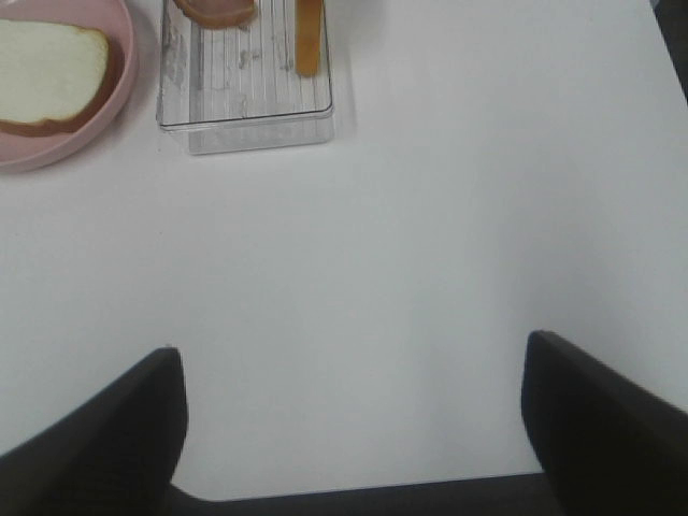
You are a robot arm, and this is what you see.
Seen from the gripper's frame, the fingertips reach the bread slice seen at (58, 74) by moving 0.23 meters to the left, 0.04 meters up and 0.37 meters forward.
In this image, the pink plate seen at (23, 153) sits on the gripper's left.
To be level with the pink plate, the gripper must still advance 0.34 meters.
